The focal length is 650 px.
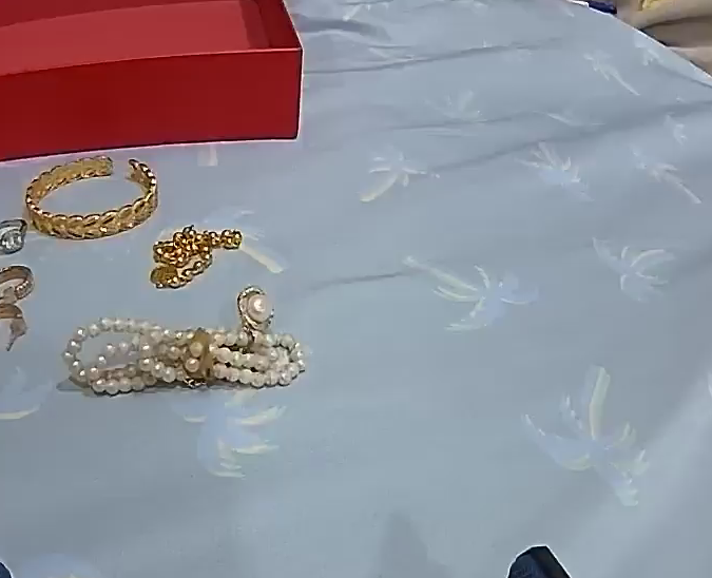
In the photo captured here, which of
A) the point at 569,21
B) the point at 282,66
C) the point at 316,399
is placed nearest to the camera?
the point at 316,399

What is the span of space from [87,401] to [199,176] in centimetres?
14.1

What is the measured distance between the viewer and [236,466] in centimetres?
16.1

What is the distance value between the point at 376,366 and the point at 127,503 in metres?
0.084

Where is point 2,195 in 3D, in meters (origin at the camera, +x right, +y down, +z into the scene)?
(-0.158, -0.047, 0.264)

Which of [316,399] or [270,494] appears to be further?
[316,399]

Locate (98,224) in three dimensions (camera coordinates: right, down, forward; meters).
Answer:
(-0.099, -0.027, 0.240)

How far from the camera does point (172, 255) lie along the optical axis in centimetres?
23.2

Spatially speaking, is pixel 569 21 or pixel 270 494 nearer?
pixel 270 494

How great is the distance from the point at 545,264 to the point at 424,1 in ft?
1.064

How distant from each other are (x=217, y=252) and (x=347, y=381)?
3.15 inches

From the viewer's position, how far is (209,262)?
9.12 inches

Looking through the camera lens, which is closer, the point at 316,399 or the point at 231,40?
the point at 316,399

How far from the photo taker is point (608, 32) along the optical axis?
0.511 metres

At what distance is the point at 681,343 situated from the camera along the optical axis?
22.3 centimetres

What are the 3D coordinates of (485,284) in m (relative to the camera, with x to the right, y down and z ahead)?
(0.048, -0.002, 0.239)

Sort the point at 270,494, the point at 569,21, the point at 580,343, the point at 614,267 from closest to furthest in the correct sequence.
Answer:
the point at 270,494, the point at 580,343, the point at 614,267, the point at 569,21

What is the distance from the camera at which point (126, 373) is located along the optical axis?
177 millimetres

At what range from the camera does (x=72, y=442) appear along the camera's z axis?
0.524ft

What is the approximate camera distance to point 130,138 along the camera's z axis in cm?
30.4

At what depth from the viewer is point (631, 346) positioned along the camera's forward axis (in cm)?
21.8

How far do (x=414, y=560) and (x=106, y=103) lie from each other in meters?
0.248

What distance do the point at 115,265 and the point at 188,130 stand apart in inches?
4.19
